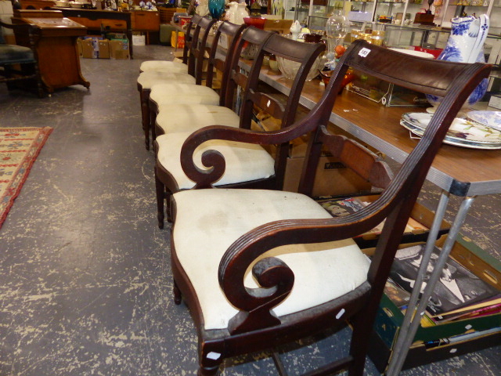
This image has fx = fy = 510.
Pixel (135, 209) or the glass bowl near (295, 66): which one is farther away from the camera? pixel (135, 209)
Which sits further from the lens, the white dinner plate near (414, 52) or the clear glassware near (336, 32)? the clear glassware
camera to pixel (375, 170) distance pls around 1.43 m
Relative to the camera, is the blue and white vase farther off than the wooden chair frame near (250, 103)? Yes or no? no
